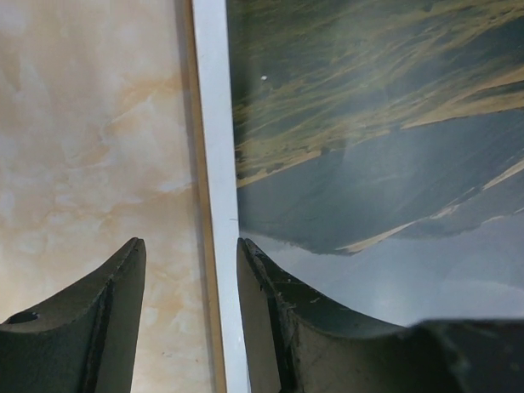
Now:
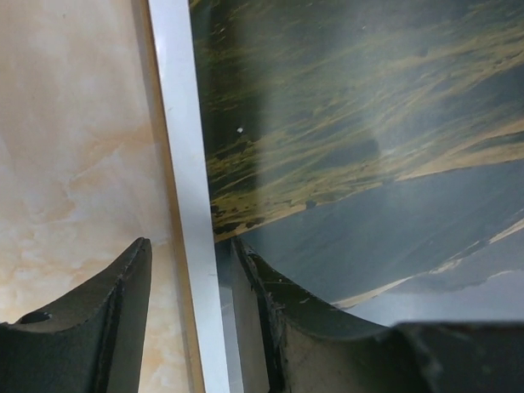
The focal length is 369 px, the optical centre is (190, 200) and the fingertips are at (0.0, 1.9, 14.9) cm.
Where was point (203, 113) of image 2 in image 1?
[232, 61]
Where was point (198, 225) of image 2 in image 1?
[222, 170]
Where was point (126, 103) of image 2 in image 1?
[160, 51]
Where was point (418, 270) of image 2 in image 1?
[419, 215]
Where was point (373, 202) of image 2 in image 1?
[381, 148]
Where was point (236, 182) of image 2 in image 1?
[259, 128]
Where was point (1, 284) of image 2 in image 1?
[34, 229]
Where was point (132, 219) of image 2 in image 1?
[161, 164]
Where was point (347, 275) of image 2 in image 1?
[356, 219]
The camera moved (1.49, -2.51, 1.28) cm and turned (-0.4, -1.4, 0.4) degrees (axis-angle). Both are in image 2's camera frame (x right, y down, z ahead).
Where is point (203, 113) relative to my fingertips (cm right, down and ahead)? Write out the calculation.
In image 1: (232, 61)
Lens distortion: small
Corrected for the turn = (232, 61) rotated by (0.4, 1.4, -0.4) degrees = (240, 57)
Shift in y = 57 - 113 = -56 px
Pixels from centre = 57 - 200 = -143 px
Depth = (focal length * move down - pixels from centre * move ahead) / shift = (369 * (-2.51) - (-143) * 1.28) / (-56) = (-926.19 - (-183.04)) / (-56) = -743.15 / (-56) = 13.3 cm
Right of the camera = (x - centre x) * depth / focal length = (203 - 190) * 13.3 / 369 = 0.5 cm
Down from the camera = (y - centre y) * depth / focal length = (113 - 200) * 13.3 / 369 = -3.1 cm
From the fingertips = (right, down, depth) - fingertips = (0.5, -3.1, 13.3) - (0.0, 1.9, 14.9) = (0.5, -5.0, -1.6) cm
Is that point where the fingertips would close? no
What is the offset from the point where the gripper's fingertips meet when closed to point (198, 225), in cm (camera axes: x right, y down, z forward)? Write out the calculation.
In image 1: (222, 170)
Lens distortion: small
Corrected for the turn = (222, 170) rotated by (0.4, 1.4, -0.4) degrees = (231, 167)
Shift in y = 167 - 225 = -58 px
Pixels from centre = 167 - 200 = -33 px
Depth = (focal length * move down - pixels from centre * move ahead) / shift = (369 * (-2.51) - (-33) * 1.28) / (-58) = (-926.19 - (-42.24)) / (-58) = -883.95 / (-58) = 15.2 cm
Right of the camera = (x - centre x) * depth / focal length = (198 - 190) * 15.2 / 369 = 0.3 cm
Down from the camera = (y - centre y) * depth / focal length = (225 - 200) * 15.2 / 369 = 1.0 cm
From the fingertips = (right, down, depth) - fingertips = (0.3, 1.0, 15.2) - (0.0, 1.9, 14.9) = (0.3, -0.9, 0.3) cm
Is that point where the fingertips would close? maybe
